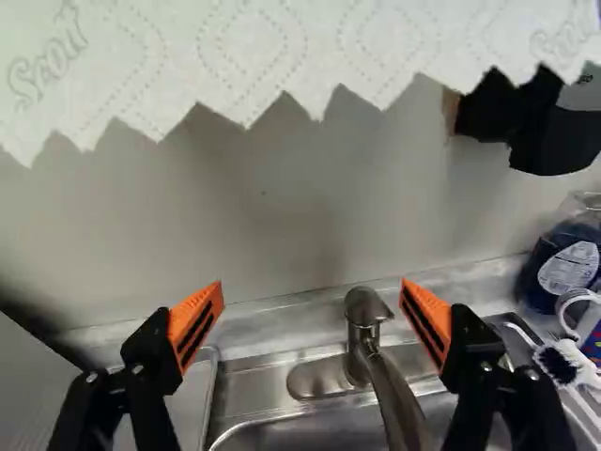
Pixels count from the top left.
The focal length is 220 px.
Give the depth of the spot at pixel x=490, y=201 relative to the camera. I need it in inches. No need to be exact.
About 14 in
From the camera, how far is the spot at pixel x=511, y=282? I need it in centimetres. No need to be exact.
About 42 cm
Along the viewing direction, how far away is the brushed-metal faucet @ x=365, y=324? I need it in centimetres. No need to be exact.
About 28 cm
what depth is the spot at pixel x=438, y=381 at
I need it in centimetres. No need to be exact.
About 35 cm
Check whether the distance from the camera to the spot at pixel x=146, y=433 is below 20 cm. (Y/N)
Y
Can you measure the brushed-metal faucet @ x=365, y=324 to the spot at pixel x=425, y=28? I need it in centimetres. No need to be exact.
About 28 cm
